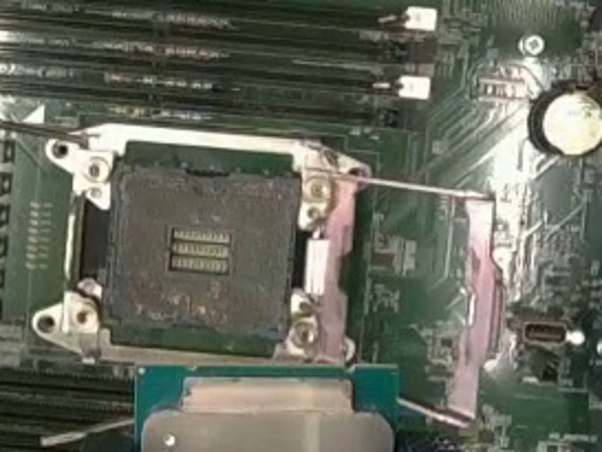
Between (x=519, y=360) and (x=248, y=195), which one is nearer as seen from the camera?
(x=248, y=195)

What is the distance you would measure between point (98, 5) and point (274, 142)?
7.1 centimetres

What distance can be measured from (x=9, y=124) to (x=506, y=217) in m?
0.16

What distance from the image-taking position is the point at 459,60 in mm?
284

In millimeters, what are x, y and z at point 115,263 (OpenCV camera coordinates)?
(-59, 12, 278)

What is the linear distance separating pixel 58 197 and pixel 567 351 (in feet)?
0.57

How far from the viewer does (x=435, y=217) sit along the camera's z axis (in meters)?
0.29

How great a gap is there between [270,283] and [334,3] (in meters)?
0.09

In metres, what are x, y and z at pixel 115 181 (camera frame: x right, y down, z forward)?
(-0.059, -0.014, 0.275)

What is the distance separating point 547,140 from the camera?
0.932 feet

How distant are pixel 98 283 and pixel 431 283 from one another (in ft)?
0.35

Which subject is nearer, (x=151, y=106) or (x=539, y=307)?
(x=151, y=106)

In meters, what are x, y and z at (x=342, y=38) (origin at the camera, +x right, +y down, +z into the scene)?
(0.013, -0.060, 0.276)

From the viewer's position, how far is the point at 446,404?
11.73 inches

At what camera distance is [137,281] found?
279mm

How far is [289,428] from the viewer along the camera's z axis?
147mm

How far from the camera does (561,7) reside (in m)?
0.28

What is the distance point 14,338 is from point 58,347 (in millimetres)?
15

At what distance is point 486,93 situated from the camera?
0.29 m

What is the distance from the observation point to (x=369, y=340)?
11.55 inches
